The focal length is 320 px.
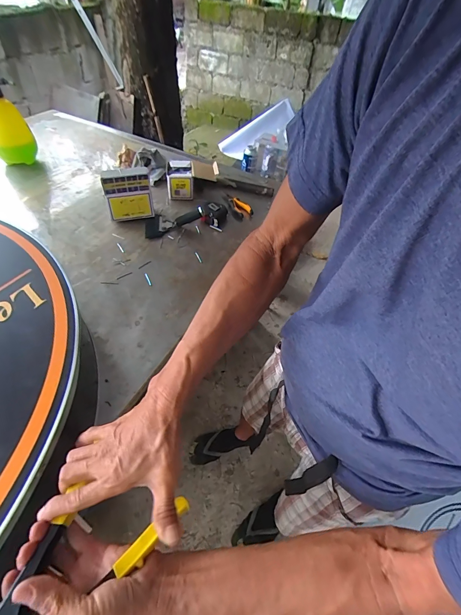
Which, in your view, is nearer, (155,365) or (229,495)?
(155,365)

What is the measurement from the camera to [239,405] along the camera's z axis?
55.07 inches

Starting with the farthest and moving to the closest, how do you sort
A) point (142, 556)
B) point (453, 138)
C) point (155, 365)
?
point (155, 365) → point (142, 556) → point (453, 138)

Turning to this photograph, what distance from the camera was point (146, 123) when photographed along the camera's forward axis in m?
2.105

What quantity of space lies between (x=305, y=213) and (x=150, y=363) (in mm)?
445

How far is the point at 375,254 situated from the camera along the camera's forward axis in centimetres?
24.1

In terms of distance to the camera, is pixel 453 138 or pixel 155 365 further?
pixel 155 365

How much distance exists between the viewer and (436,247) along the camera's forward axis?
0.665 ft

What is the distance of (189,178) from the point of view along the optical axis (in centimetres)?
102.8

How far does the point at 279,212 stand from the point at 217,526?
3.726 ft

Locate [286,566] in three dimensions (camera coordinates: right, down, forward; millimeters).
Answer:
(55, 252, 308)

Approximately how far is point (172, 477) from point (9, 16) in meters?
2.612

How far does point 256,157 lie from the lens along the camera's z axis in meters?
1.458

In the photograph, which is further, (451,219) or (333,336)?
(333,336)

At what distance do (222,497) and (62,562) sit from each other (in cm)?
94.8

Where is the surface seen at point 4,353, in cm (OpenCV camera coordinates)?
(-32.1, 6.5, 44.9)

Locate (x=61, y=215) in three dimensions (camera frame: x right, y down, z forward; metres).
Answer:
(-0.508, -0.274, 0.948)

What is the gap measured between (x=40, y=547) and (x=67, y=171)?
3.743ft

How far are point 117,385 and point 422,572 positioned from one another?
506mm

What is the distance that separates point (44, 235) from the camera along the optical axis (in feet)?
2.846

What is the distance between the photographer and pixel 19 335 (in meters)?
0.471

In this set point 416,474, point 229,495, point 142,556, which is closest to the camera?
point 142,556

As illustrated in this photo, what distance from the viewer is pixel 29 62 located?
1880 millimetres
